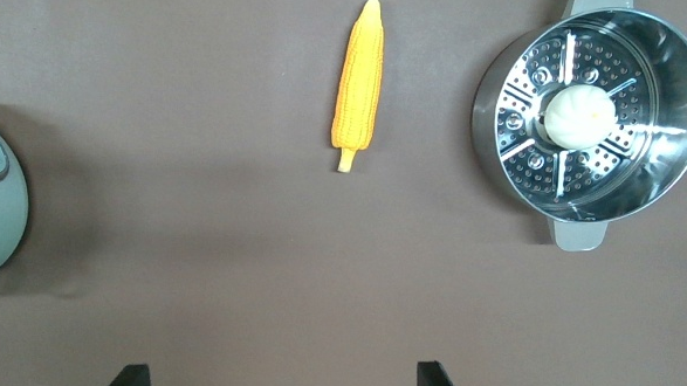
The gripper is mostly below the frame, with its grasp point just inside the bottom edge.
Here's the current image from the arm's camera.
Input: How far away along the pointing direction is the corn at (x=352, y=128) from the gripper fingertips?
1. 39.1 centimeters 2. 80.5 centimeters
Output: 1
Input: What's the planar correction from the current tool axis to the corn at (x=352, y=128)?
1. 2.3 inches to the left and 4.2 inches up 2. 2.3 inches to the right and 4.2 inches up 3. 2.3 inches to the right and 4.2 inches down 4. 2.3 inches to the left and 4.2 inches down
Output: 2
